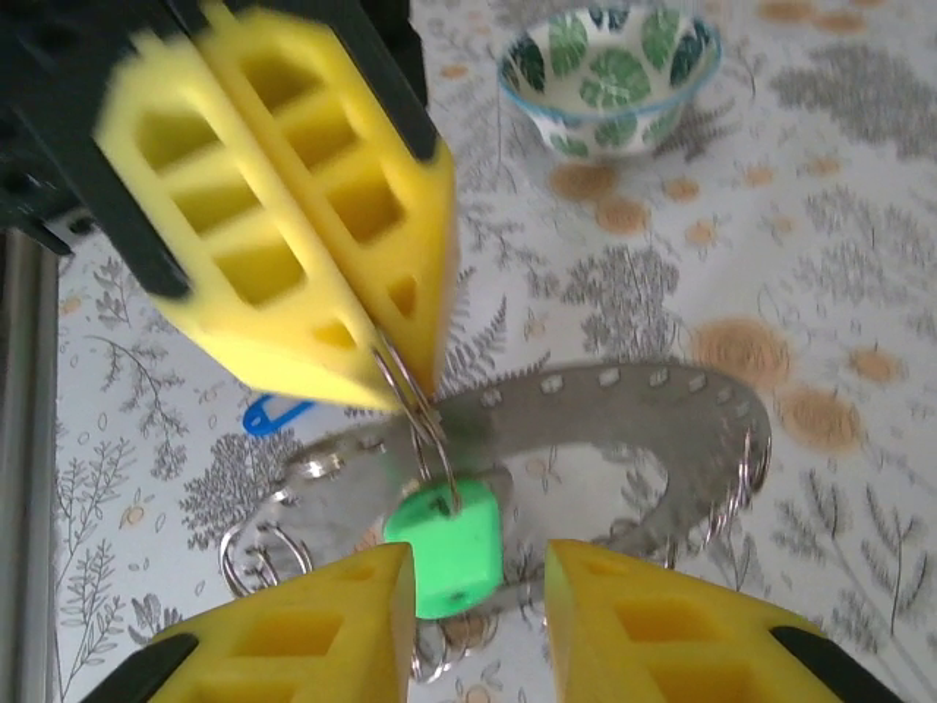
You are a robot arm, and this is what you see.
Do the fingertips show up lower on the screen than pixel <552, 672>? No
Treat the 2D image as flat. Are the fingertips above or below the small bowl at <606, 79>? Below
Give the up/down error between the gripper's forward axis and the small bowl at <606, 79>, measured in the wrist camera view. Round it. Up by 3 inches
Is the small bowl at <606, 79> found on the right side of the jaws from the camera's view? Yes
